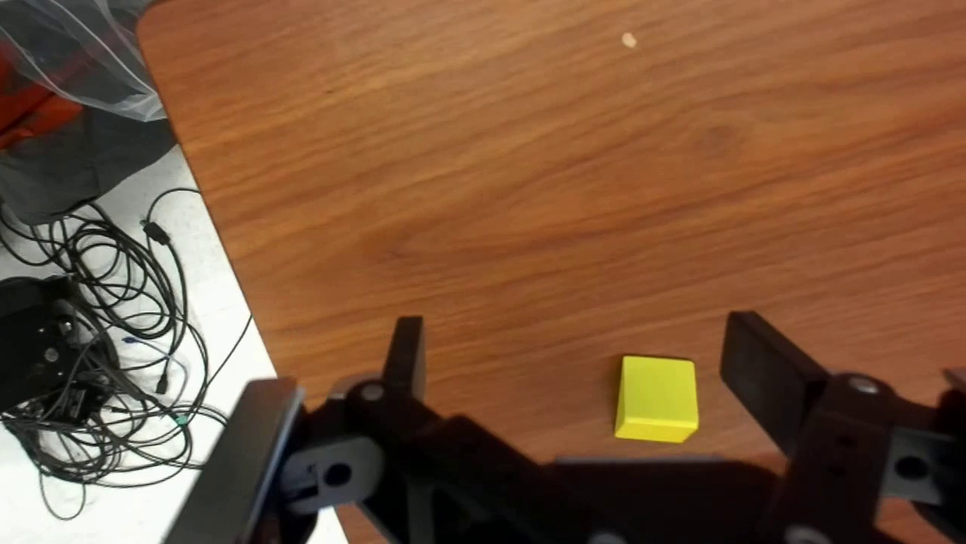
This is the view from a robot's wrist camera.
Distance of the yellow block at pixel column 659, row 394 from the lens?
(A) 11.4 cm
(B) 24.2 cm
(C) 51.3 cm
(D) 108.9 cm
(B) 24.2 cm
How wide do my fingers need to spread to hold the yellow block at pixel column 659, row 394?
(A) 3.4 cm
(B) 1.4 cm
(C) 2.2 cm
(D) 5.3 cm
(A) 3.4 cm
